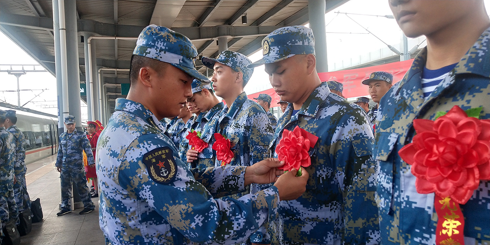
Q: distance from camera to the red banner with white text near <352, 79>? No need to be exact. Write numbers in words.
A: Four hundred fifty-five centimetres
